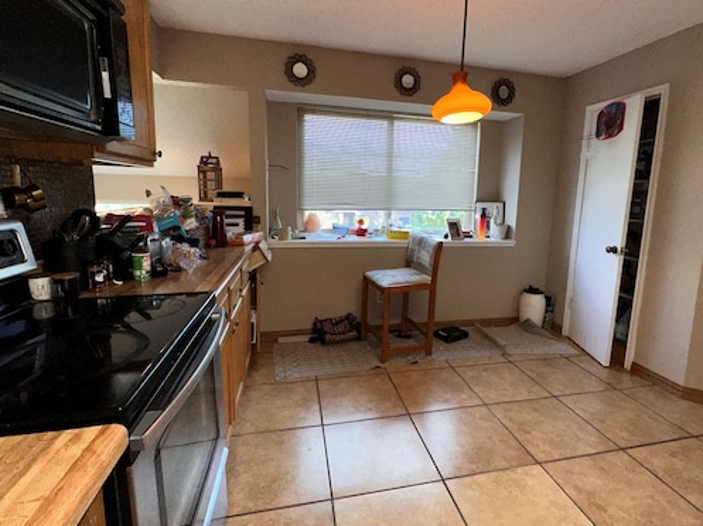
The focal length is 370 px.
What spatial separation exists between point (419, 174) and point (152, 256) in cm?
241

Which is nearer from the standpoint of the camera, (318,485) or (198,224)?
(318,485)

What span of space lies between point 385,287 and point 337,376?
0.69 meters

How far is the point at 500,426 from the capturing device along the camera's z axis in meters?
2.03

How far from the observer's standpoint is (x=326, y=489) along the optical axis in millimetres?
1650

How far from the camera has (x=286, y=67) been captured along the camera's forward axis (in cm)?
267

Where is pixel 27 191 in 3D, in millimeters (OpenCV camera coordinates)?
(-1080, -245, 1351)

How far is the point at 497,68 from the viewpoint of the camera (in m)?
2.95

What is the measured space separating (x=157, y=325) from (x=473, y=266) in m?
2.77

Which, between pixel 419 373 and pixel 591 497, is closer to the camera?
pixel 591 497

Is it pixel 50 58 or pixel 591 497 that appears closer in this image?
pixel 50 58

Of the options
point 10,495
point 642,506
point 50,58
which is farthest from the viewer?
point 642,506

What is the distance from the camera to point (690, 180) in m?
2.10

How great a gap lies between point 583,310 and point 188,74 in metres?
3.42

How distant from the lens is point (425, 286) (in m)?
2.74

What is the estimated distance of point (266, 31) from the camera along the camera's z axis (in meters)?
2.49

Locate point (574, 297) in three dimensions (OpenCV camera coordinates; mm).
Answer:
(1890, 289, 2996)

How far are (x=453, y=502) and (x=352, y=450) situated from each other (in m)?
0.53

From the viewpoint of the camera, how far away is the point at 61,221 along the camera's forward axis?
1628 mm

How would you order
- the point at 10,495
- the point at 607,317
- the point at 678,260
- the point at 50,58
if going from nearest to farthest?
the point at 10,495, the point at 50,58, the point at 678,260, the point at 607,317

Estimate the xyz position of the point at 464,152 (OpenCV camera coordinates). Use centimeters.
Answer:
(111, -108, 348)

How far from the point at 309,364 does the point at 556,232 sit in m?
2.46

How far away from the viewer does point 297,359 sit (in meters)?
2.83
